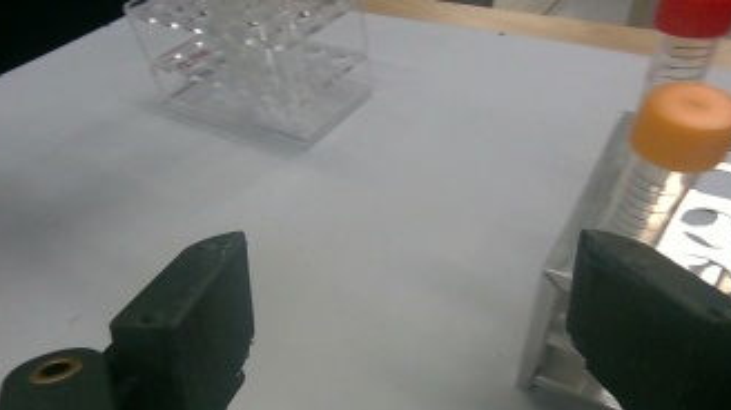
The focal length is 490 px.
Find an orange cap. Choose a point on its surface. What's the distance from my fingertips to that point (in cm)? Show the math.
Where the fingertips would meet: pixel (414, 295), depth ≈ 11.2 cm
Orange cap: pixel (689, 119), depth ≈ 10.4 cm
Forward = object depth - fingertip depth = 10.4 - 11.2 = -0.8 cm
Right of the fingertips ≈ 5.9 cm
Down from the fingertips ≈ -3.8 cm
Total distance = √(forward² + right² + down²) = √((-0.8)² + 5.9² + (-3.8)²) = 7.1 cm
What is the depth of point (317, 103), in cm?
35.3
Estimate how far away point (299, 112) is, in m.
0.319
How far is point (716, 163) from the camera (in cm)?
10.9
